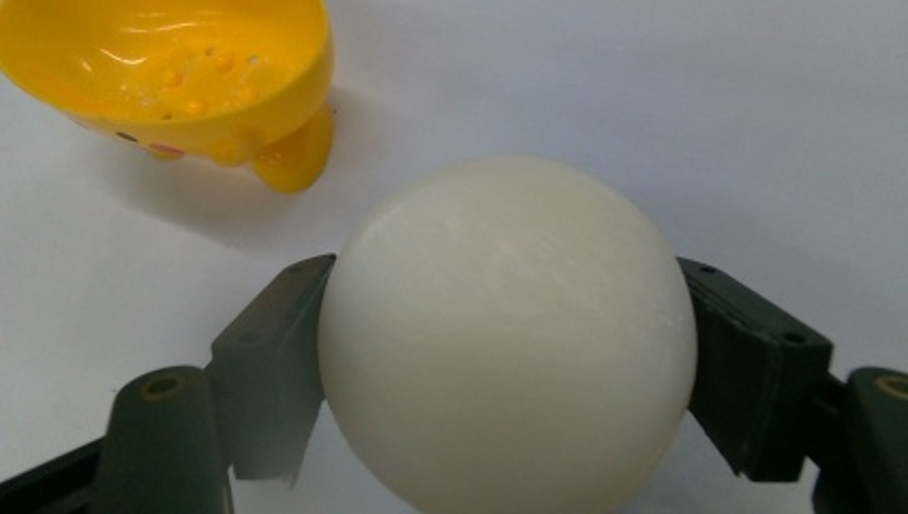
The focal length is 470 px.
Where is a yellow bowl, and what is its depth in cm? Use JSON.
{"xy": [193, 78], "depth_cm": 17.9}
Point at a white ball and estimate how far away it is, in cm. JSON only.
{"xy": [508, 337], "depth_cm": 6.4}
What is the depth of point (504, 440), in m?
0.063
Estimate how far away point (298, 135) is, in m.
0.170
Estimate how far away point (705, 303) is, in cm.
7.6
